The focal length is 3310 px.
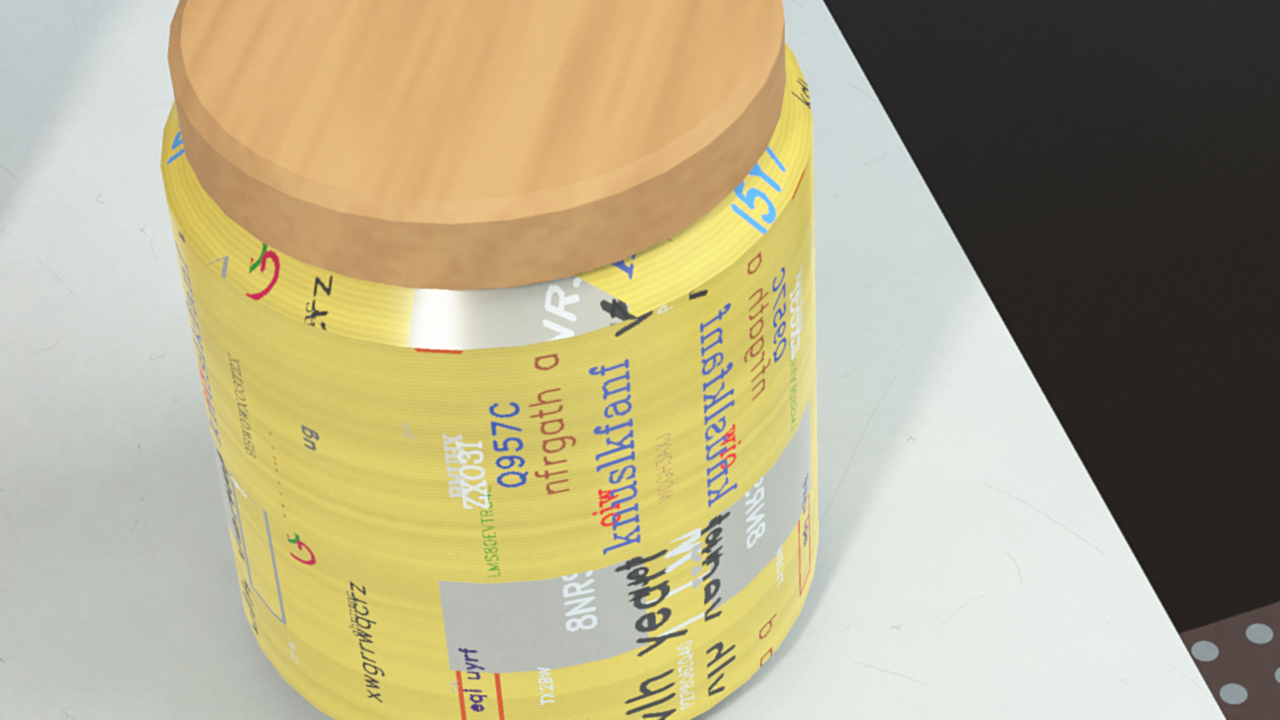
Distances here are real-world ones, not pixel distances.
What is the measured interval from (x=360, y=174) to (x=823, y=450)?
13.5 centimetres

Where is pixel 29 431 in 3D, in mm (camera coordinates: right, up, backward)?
(-99, -12, -538)

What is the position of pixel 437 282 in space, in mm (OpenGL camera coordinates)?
(-25, 10, -416)

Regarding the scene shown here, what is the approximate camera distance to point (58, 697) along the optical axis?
0.496m

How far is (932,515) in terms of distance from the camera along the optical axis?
0.515 meters

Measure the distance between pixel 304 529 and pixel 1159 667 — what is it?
130 mm

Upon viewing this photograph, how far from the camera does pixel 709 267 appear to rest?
16.79 inches

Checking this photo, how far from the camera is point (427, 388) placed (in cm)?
42.4

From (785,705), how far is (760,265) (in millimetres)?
83

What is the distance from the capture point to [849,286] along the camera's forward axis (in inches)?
21.83

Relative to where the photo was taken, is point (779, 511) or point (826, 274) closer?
point (779, 511)

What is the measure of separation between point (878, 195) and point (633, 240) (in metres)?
0.159

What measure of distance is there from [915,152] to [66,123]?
664 mm

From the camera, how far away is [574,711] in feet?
1.535

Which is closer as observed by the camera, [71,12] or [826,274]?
[826,274]

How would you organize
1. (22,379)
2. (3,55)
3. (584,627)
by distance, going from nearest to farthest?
(584,627) < (22,379) < (3,55)

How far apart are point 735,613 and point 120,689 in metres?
0.096

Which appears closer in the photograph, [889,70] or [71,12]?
[71,12]

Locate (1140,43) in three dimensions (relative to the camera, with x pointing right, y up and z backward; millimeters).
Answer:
(186, 118, -1231)

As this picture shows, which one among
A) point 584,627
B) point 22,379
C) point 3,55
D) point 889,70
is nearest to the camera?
point 584,627

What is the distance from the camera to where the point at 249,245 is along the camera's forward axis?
0.429m

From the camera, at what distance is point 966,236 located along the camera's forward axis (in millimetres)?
1265

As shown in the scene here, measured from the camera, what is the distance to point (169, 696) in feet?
1.624
